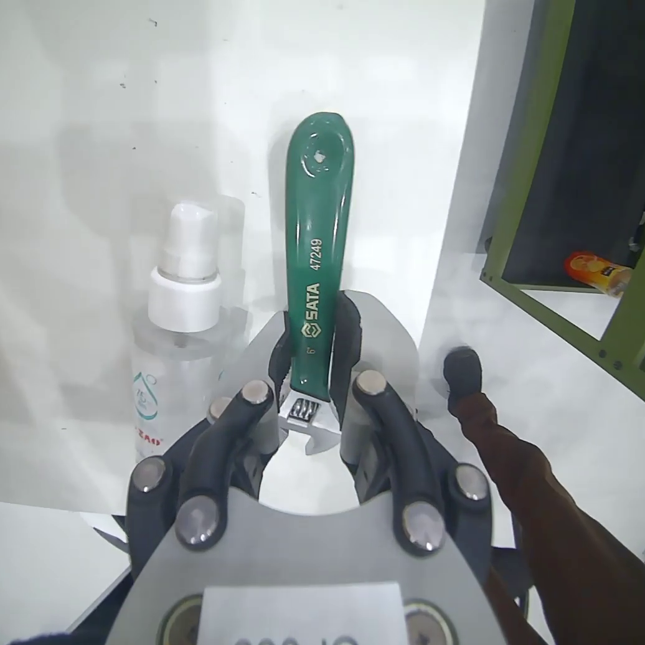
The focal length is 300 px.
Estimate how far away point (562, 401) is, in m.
0.989
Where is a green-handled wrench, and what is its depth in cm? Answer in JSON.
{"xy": [321, 144], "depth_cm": 9.7}
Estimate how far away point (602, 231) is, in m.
0.608
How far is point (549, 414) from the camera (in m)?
1.010
